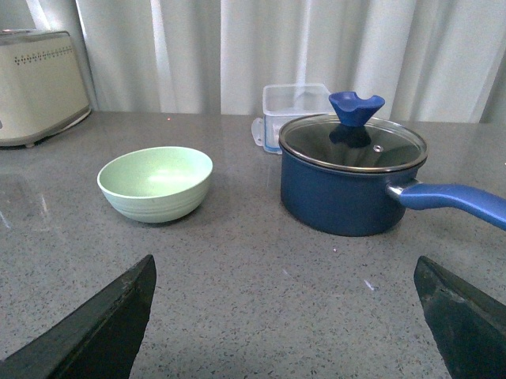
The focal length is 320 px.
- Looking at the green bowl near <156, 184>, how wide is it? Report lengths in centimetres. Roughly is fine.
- Looks like 12cm.
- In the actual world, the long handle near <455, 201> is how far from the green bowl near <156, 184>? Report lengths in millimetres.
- 347mm or so.
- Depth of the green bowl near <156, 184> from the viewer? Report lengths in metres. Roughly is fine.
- Roughly 0.43m from the viewpoint.
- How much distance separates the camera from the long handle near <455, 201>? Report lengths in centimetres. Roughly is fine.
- I'd say 26cm.
